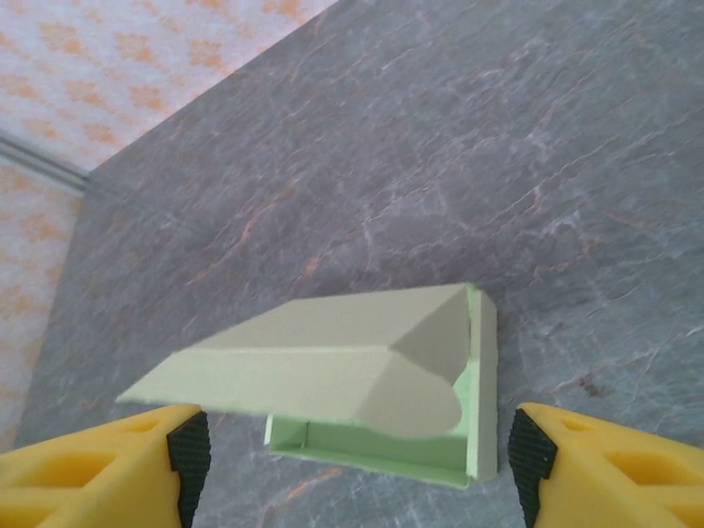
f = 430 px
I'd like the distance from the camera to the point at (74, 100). Estimated at 66.9 cm.
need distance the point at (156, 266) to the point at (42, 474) Around 52.0 cm, point to point.
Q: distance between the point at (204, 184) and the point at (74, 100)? Just about 31.8 cm.
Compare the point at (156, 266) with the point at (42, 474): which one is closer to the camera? I'd say the point at (42, 474).
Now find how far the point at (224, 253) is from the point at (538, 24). 36.3 cm or so.
